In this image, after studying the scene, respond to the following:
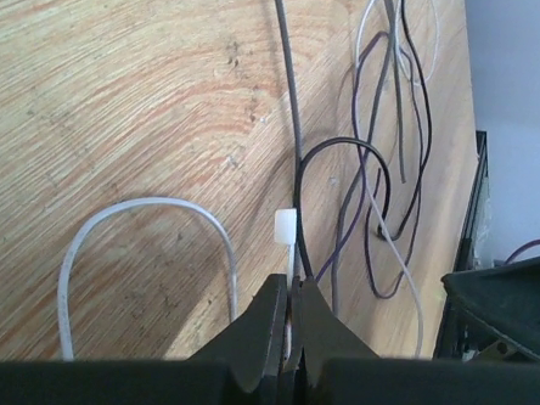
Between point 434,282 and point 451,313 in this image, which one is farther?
point 451,313

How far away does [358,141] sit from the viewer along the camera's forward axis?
0.787 ft

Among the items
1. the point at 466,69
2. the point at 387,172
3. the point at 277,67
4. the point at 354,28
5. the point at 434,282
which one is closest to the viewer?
the point at 277,67

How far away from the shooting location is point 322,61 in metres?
0.222

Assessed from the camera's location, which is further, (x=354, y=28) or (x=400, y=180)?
(x=400, y=180)

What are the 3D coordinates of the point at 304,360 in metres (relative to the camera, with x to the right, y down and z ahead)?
(0.006, 0.027, 0.079)

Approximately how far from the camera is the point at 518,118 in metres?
0.666

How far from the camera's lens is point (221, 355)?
0.082 metres

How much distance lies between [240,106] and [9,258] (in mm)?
92

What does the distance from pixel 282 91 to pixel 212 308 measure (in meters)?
0.089

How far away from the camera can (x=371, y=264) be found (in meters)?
0.283

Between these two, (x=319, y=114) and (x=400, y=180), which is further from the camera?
(x=400, y=180)

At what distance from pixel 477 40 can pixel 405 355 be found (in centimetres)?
45.3

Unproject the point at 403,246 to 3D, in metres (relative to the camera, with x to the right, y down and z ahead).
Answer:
(0.098, 0.032, 0.344)

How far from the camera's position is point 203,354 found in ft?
0.278

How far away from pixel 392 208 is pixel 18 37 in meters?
0.258

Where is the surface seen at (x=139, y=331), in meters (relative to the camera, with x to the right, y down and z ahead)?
(-0.035, 0.035, 0.126)

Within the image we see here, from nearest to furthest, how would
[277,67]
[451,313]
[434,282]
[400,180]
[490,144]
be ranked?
[277,67] < [400,180] < [434,282] < [451,313] < [490,144]

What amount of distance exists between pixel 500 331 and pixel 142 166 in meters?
0.133

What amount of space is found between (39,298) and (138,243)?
30mm

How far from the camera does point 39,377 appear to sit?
34mm

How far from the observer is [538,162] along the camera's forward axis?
2.276ft

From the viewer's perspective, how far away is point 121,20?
0.122 meters
